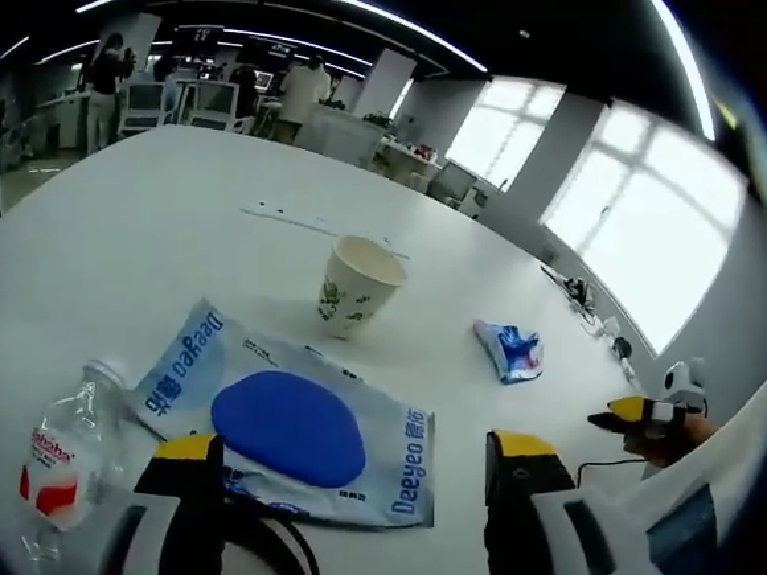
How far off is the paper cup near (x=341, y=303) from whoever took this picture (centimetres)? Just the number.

24.1

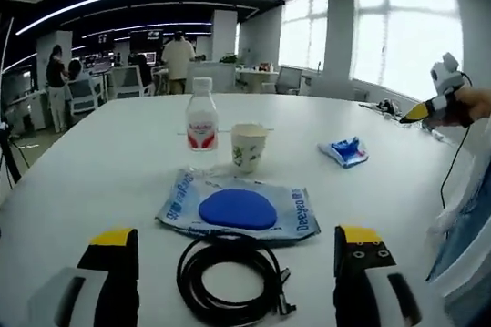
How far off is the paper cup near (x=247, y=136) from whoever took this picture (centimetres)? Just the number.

33.1

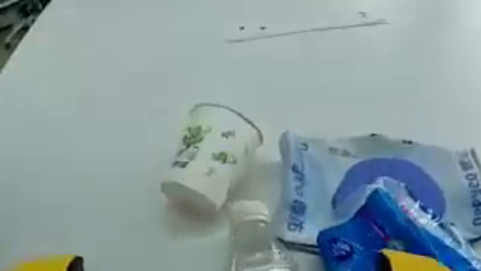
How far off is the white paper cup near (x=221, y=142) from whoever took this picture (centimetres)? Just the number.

26.4

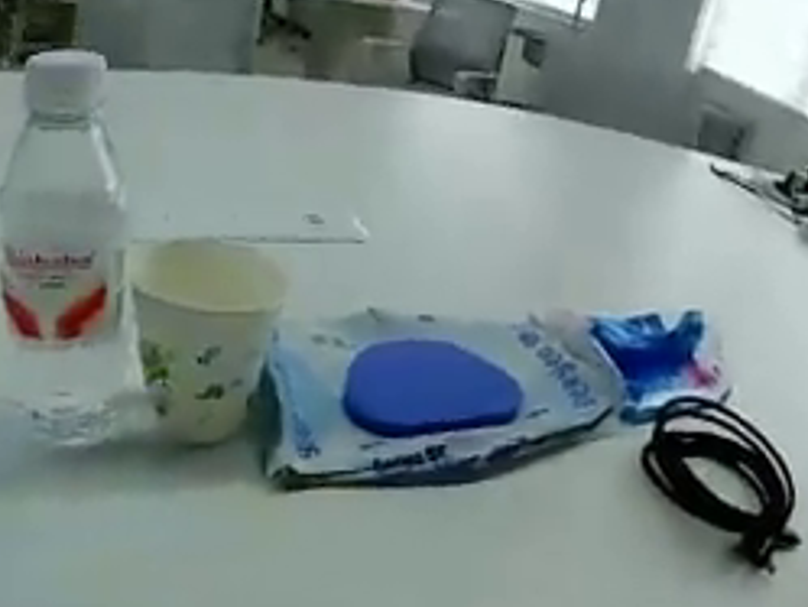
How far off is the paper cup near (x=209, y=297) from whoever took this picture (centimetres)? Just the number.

30.4

